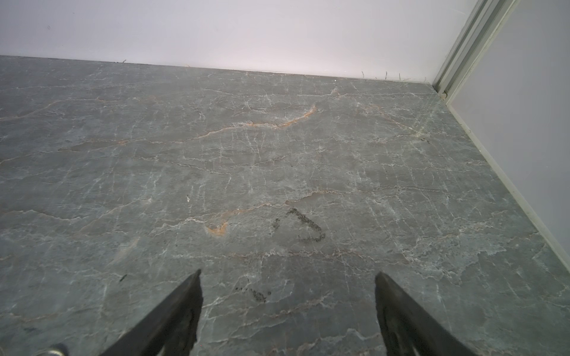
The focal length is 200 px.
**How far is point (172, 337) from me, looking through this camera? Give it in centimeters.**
About 8.0 cm.

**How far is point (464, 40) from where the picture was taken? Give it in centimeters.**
About 34.8 cm.

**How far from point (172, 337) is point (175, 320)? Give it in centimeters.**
About 0.6 cm.

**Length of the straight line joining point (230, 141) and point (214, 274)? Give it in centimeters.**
About 15.1 cm.

